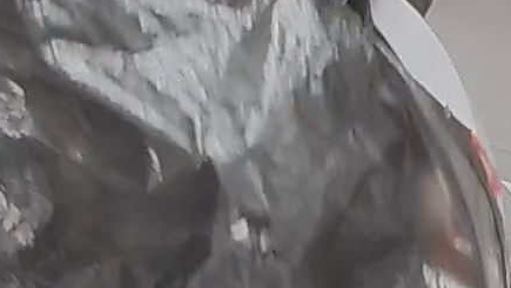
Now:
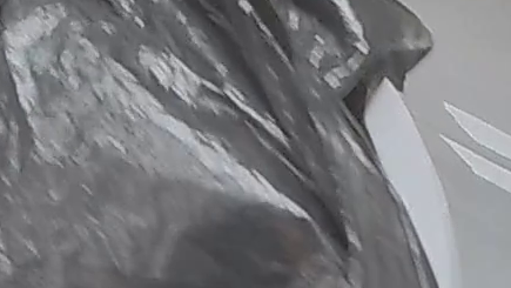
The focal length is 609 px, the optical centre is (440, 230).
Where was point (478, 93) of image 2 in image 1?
[506, 101]
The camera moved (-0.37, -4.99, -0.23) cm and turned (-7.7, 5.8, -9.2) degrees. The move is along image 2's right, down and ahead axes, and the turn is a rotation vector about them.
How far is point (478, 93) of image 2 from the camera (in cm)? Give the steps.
Same point in image 1: (506, 101)
Lens distortion: small
Corrected for the turn = (506, 101) rotated by (7.7, -5.8, 9.2) degrees = (473, 22)
Disparity in y = 22 - 93 = -71 px
Pixels from centre = 22 - 230 = -208 px
Depth = (focal length * move down - pixels from centre * move ahead) / disparity = (609 * (-4.99) - (-208) * (-0.23)) / (-71) = (-3038.91 - 47.84) / (-71) = -3086.75 / (-71) = 43.5 cm
